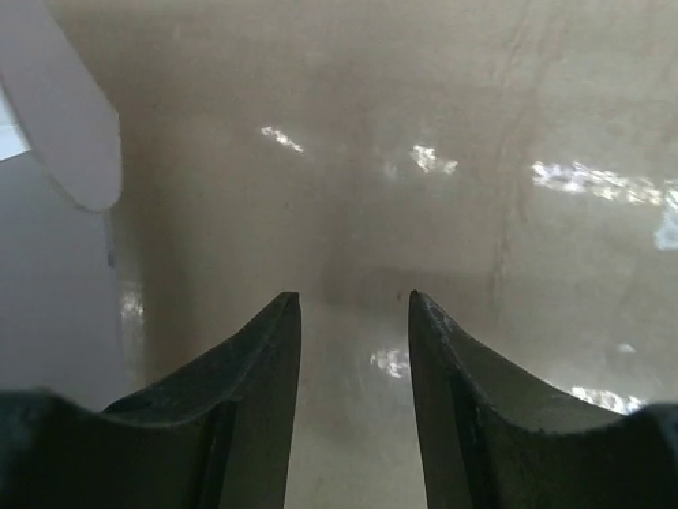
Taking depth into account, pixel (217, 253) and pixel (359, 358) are 63 millimeters apart.
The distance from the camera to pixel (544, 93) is 156 millimeters.
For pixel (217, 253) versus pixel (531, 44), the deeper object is pixel (217, 253).
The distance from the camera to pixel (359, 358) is 188 millimeters.
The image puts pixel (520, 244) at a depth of 167 millimeters.
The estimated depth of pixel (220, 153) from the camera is 186 millimeters.
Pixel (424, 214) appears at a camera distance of 173 millimeters.
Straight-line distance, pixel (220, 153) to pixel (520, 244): 105 millimeters.
